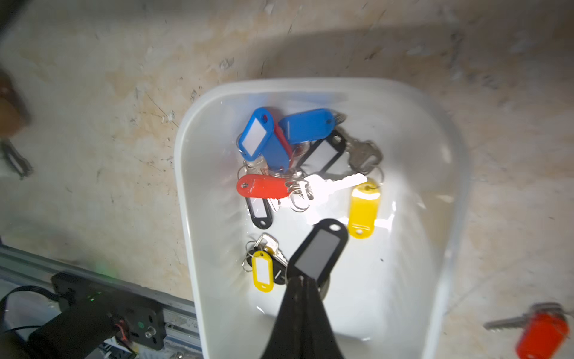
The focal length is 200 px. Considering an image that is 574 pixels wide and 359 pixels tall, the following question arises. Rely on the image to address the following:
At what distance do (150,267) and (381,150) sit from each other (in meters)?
0.302

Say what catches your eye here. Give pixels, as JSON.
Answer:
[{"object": "black key tag", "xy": [320, 252]}, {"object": "storage box", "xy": [310, 83]}]

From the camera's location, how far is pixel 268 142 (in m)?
0.158

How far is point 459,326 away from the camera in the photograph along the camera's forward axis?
6.90 inches

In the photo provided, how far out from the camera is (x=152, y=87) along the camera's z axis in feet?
0.633

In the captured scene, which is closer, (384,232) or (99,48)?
(384,232)

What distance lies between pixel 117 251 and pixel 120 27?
0.813ft

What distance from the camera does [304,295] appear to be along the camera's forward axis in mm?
81

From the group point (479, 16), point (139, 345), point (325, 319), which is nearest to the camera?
point (325, 319)

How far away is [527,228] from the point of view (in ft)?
0.475

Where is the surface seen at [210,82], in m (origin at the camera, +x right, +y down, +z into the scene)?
(-0.073, -0.077, 0.177)

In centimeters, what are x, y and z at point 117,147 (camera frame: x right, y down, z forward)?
(-19.6, -3.0, 22.2)

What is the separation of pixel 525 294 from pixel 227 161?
257 millimetres

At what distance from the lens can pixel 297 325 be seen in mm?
68

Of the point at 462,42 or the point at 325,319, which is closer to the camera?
the point at 325,319

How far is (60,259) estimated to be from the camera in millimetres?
305

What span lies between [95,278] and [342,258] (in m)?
0.359

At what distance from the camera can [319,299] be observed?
2.93 inches
